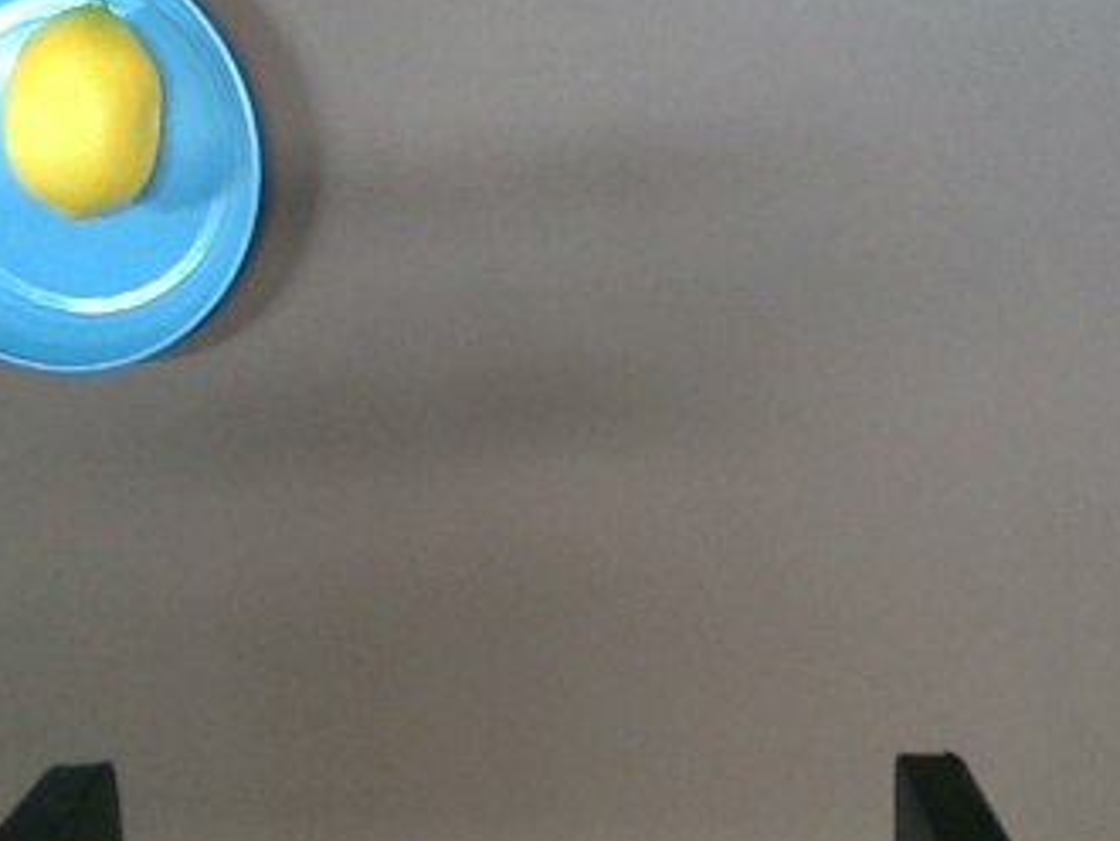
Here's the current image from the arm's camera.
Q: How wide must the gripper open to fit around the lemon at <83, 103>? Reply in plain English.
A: 0.065 metres
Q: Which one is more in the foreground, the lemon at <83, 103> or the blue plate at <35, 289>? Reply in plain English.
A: The lemon, by the look of it.
